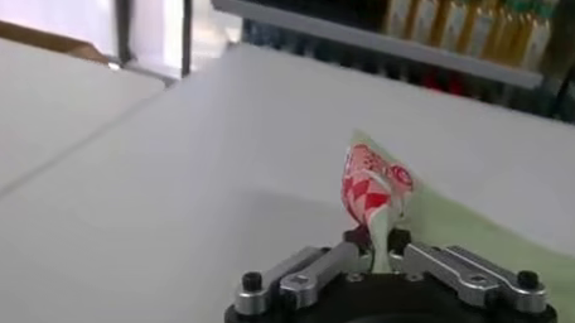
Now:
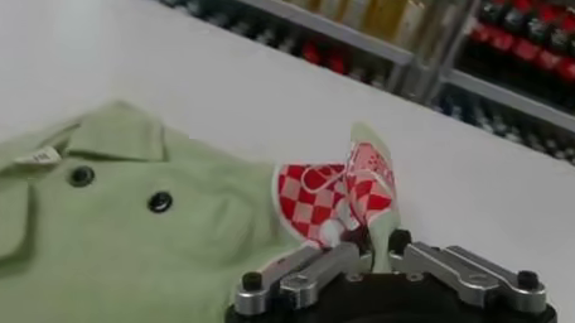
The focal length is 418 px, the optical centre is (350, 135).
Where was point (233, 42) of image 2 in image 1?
[427, 97]
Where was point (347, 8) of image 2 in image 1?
[469, 38]
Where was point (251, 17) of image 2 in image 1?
[360, 58]
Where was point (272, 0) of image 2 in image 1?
[392, 41]
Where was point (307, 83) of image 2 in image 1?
[516, 132]
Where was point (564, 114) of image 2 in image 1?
out of view
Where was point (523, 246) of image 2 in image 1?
out of view
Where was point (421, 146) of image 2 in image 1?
out of view
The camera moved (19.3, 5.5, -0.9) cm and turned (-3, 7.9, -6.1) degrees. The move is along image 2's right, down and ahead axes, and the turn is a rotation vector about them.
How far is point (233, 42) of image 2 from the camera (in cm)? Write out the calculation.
Same point in image 1: (427, 97)
Lens distortion: small
Without the rotation = (427, 97) rotated by (3, -7.9, 6.1) degrees = (374, 81)
Disparity in x = 374 - 233 = 141 px
Pixels from centre = 374 - 350 = 24 px
Depth = (focal length × move right - pixels from centre × move ahead) / disparity = (418 × 19.3 - 24 × (-0.9)) / 141 = (8067.4 - (-21.6)) / 141 = 8089 / 141 = 57.4 cm
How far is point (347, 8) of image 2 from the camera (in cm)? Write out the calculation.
Same point in image 1: (469, 38)
Lens distortion: small
Without the rotation = (469, 38) rotated by (3, -7.9, 6.1) degrees = (420, 28)
Disparity in x = 420 - 347 = 73 px
Pixels from centre = 420 - 350 = 70 px
Depth = (focal length × move right - pixels from centre × move ahead) / disparity = (418 × 19.3 - 70 × (-0.9)) / 73 = (8067.4 - (-63)) / 73 = 8130.4 / 73 = 111.4 cm
